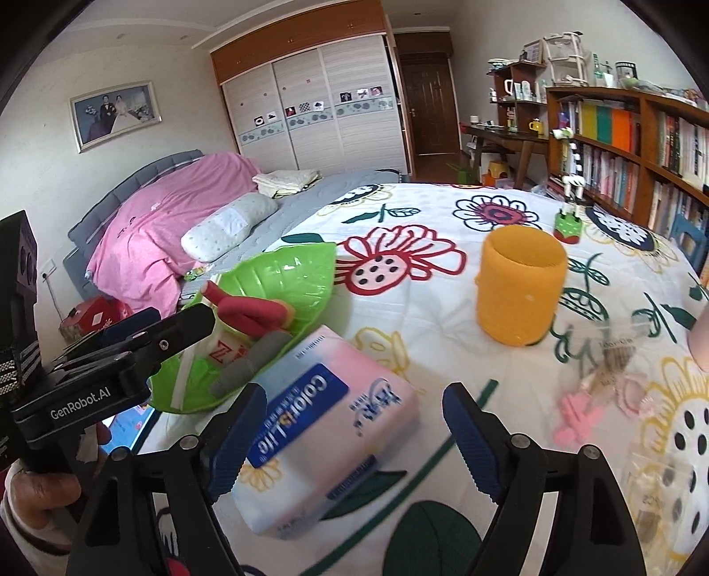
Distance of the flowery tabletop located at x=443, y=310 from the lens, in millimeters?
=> 250 mm
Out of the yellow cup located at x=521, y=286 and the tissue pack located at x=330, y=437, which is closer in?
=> the tissue pack
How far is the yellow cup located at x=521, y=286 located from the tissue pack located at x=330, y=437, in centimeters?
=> 15.1 cm
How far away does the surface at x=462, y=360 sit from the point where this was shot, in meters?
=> 0.205 m
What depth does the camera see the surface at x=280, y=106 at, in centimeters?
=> 272.5 cm
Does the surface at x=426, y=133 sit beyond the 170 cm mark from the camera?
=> yes
